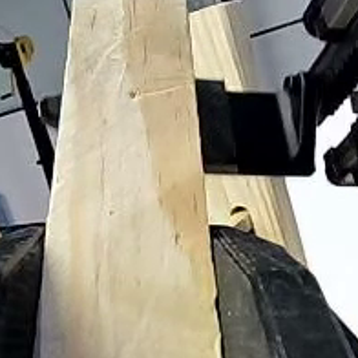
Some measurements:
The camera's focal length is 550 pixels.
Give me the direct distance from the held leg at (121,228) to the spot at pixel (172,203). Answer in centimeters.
1.0 cm
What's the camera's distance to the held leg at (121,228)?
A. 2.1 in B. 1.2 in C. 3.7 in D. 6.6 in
C. 3.7 in
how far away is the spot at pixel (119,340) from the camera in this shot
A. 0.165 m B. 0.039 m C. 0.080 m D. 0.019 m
C. 0.080 m
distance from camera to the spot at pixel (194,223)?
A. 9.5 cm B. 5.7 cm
A. 9.5 cm
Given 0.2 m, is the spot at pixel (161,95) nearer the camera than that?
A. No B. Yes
B. Yes
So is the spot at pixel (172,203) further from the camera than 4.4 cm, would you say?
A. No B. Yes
B. Yes
